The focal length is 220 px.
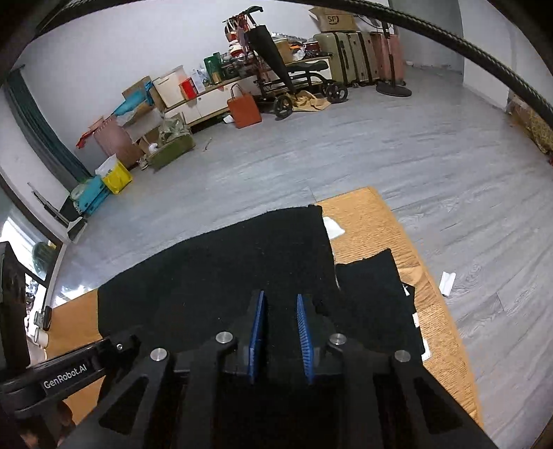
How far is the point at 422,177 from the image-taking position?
89.2 cm

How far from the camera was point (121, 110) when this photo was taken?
1424 mm

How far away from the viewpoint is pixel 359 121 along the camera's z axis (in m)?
1.36

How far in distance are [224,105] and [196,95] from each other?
0.960ft

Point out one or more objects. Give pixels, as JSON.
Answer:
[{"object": "white paper scrap", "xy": [446, 283]}, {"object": "table", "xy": [375, 221]}]

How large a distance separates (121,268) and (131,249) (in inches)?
5.55

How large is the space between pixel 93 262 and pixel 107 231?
0.983 feet

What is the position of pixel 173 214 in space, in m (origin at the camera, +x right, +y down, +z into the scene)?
(-0.630, -0.069, 1.224)

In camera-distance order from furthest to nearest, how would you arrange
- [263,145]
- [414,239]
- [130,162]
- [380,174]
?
[130,162]
[263,145]
[380,174]
[414,239]

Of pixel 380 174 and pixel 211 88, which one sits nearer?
pixel 380 174

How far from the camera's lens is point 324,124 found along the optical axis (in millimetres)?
1430

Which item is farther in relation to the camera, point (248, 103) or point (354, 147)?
point (248, 103)

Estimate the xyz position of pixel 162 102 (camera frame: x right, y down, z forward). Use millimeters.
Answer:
(-1094, -1207, 1628)

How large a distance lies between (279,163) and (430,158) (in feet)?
2.94

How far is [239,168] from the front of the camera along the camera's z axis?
131.7 centimetres

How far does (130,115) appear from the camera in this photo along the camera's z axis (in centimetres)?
143.8

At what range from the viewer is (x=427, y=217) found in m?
0.75

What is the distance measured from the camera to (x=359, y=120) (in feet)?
4.50
